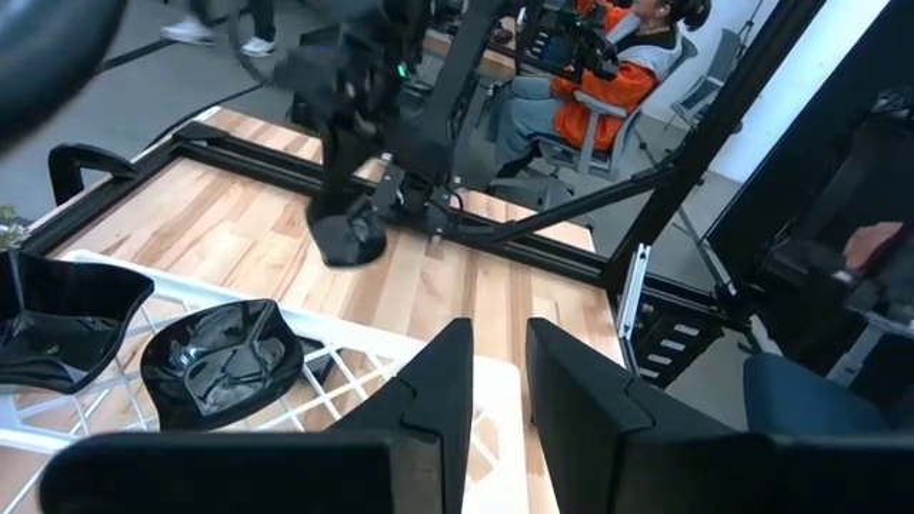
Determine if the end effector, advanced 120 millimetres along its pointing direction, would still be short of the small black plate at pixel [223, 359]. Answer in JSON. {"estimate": true}
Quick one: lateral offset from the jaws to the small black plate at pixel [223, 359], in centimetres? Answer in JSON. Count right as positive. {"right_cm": -15.6}
